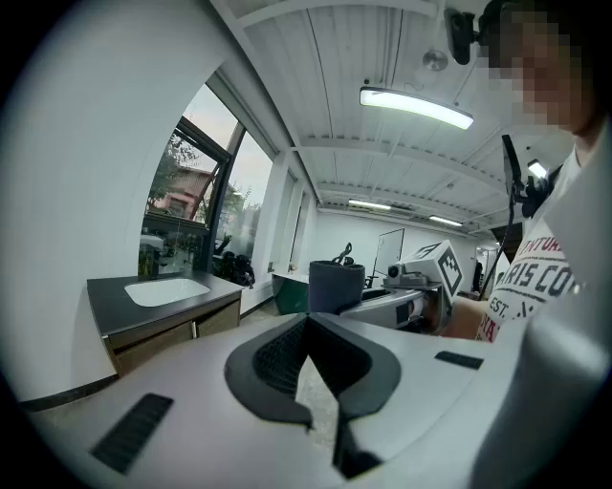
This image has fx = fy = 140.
Is it the case that the spot at (255, 210) is closer to the camera than the spot at (362, 194)? Yes or no?
Yes

Which of these two is further from the camera: the spot at (311, 151), the spot at (240, 241)? Use a full sentence.
Of the spot at (311, 151) and the spot at (240, 241), the one sitting further away is the spot at (311, 151).

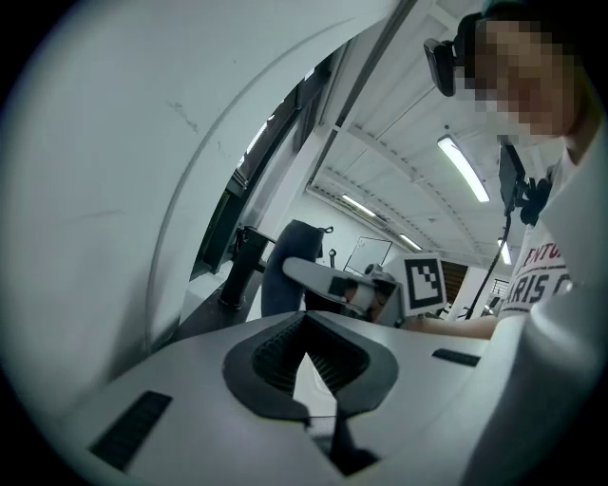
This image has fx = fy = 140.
Is it the case that the spot at (281, 249) is closer to the camera than the spot at (310, 125)? Yes or no?
Yes

Which of these two is further from the camera: the spot at (305, 209), the spot at (432, 207)? Use a full sentence.
Of the spot at (305, 209) and the spot at (432, 207), the one sitting further away is the spot at (305, 209).

